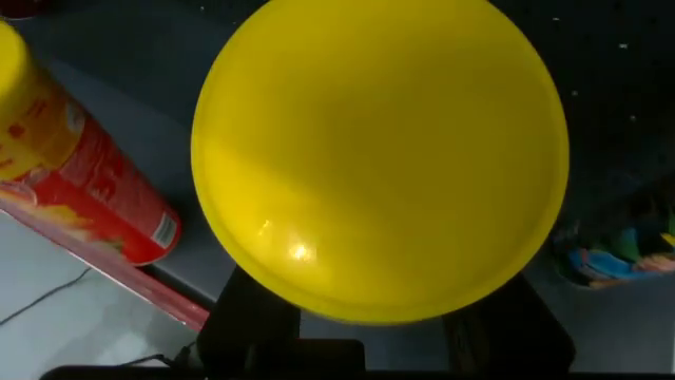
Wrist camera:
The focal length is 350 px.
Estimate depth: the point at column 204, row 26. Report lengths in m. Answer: 0.466 metres.
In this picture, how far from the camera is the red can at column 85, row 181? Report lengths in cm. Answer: 19.9 centimetres.
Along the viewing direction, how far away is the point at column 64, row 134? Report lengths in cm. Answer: 17.6 centimetres.
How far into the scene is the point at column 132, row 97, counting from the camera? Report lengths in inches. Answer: 16.1 inches.
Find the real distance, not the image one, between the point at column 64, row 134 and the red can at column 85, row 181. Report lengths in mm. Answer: 33 millimetres.
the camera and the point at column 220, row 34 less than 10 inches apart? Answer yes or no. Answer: No.
